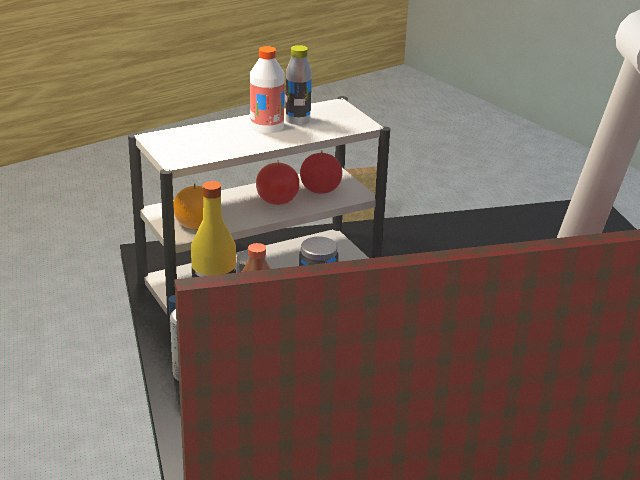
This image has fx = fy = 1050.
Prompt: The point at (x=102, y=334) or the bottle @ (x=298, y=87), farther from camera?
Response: The point at (x=102, y=334)

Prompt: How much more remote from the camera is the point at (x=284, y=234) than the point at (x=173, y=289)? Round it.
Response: Approximately 0.3 m

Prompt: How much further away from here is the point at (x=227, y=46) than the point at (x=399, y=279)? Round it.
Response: Approximately 3.8 m

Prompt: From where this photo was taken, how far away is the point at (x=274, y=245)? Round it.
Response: Approximately 2.1 m

